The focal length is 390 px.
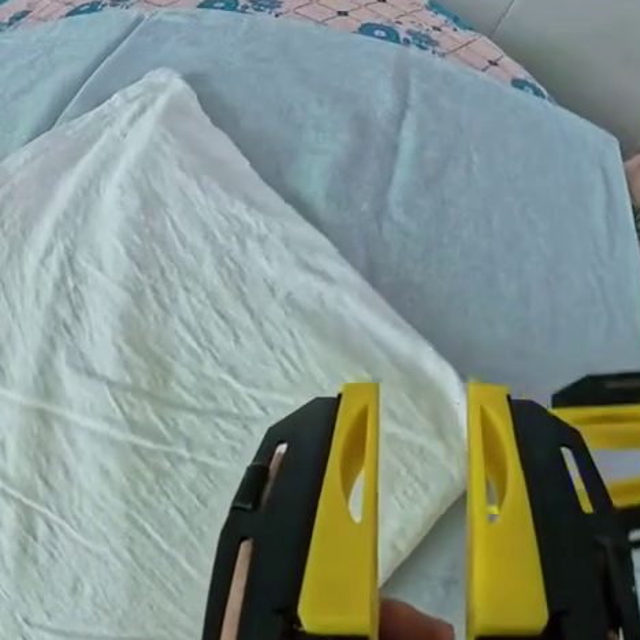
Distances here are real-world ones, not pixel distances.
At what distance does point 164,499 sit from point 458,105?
1.720 feet

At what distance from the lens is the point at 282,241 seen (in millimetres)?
322

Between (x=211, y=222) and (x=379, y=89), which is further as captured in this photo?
(x=379, y=89)

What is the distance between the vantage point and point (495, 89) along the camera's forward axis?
47.7 centimetres

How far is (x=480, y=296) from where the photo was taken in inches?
13.43

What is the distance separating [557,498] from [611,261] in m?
0.458

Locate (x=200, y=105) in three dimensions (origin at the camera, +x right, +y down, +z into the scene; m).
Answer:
(-0.136, -0.227, 0.385)

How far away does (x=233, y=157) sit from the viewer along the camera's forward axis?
0.352m

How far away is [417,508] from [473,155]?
15.18 inches

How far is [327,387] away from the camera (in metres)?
0.277

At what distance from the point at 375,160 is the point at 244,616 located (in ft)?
1.319

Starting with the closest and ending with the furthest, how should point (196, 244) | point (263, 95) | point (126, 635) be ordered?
1. point (126, 635)
2. point (196, 244)
3. point (263, 95)

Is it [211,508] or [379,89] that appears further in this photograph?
[379,89]

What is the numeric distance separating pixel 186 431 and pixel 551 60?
1.219m

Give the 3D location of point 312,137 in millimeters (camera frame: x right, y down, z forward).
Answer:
(-15, -189, 391)

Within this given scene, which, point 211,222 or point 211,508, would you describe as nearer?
point 211,508

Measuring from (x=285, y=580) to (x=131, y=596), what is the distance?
238 mm

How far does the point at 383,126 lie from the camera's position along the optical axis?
0.411 meters

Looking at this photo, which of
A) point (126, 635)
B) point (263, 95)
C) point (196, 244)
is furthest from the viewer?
point (263, 95)

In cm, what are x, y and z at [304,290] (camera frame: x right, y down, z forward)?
(-1.3, -2.3, 30.6)

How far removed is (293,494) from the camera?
0.081m

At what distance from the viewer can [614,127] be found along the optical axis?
3.462 ft

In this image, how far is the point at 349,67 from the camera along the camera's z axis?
448 mm
